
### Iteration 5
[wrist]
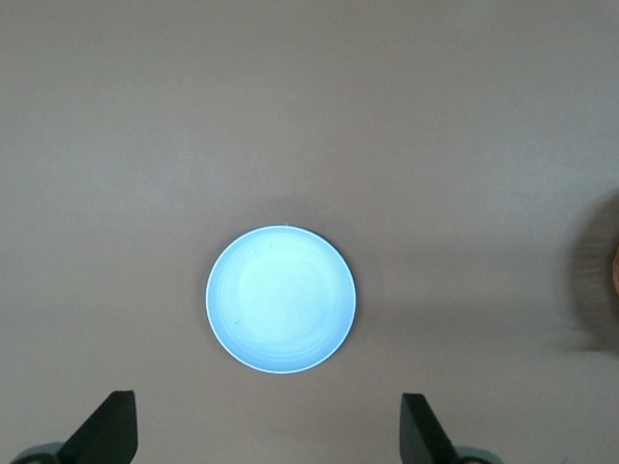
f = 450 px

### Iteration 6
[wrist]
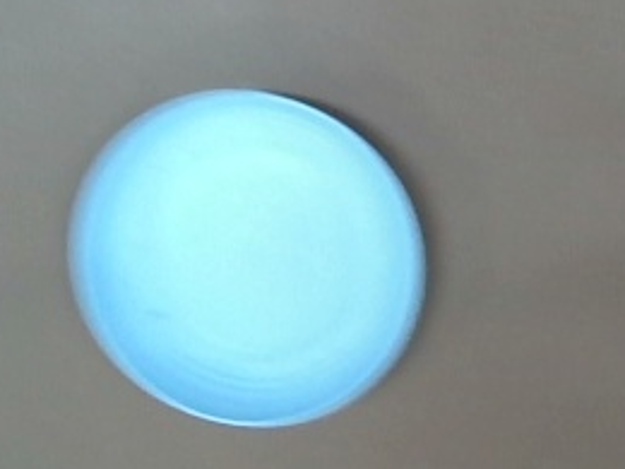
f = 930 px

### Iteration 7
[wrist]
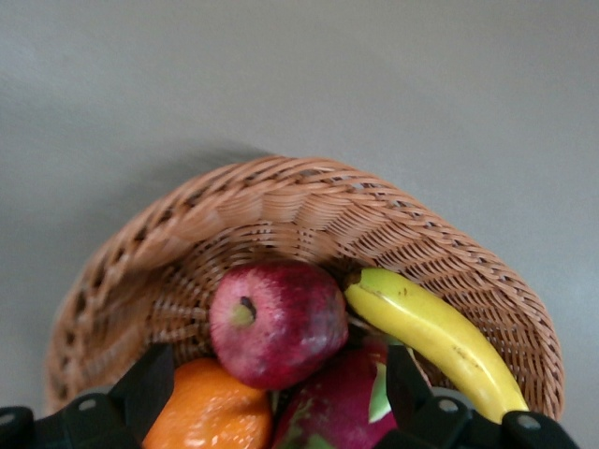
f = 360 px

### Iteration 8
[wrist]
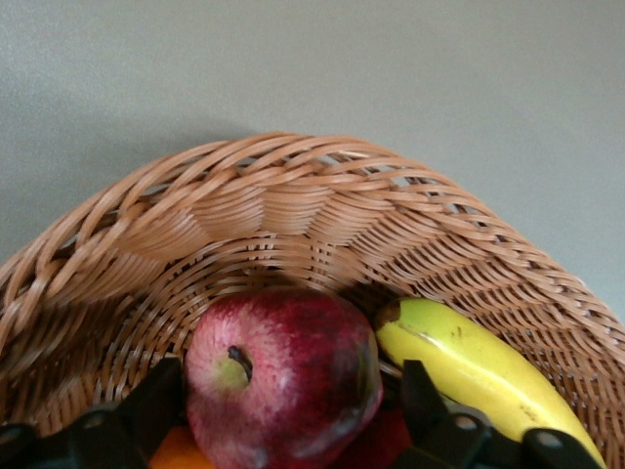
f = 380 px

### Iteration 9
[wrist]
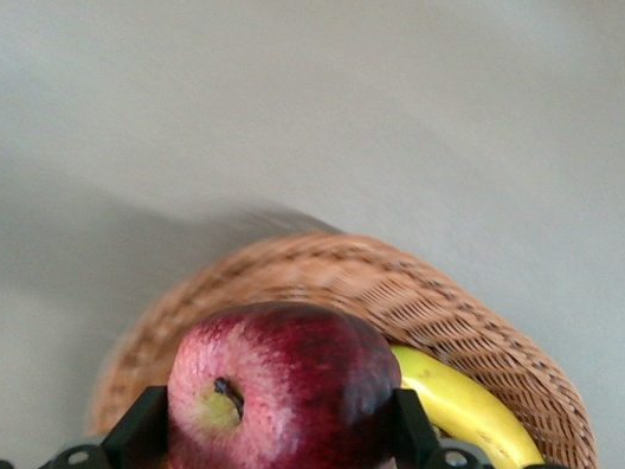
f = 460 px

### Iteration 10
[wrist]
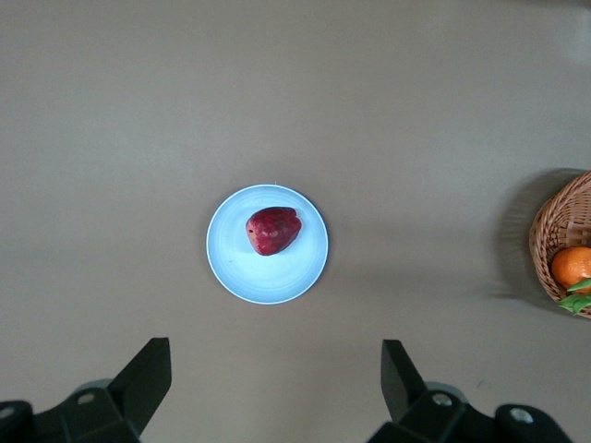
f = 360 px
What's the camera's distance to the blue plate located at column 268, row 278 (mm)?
607
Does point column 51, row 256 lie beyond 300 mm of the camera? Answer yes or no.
Yes
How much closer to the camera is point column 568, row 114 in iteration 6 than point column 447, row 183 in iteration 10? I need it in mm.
79
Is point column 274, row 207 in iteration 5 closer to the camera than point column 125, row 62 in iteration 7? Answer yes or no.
No
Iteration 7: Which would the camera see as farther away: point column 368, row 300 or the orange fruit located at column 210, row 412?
point column 368, row 300
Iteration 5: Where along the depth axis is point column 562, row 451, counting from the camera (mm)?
626
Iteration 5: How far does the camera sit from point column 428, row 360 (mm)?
619
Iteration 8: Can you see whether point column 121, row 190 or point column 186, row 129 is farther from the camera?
point column 186, row 129
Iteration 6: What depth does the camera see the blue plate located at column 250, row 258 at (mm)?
568
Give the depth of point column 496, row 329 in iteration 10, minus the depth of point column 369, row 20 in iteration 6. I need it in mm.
102
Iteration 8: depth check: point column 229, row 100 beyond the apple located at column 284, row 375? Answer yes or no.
Yes
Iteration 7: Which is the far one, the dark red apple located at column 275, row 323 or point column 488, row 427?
dark red apple located at column 275, row 323
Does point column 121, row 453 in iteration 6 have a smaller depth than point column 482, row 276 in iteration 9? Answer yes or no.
No
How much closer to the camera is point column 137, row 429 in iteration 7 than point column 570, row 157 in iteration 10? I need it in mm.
483
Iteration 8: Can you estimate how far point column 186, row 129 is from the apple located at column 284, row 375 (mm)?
116
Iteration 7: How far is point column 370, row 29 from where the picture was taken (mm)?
246
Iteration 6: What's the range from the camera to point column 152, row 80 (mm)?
563
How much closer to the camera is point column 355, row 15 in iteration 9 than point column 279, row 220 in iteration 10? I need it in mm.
236
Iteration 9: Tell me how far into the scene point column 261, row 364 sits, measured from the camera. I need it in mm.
120
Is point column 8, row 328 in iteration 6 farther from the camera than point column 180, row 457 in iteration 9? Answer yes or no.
Yes
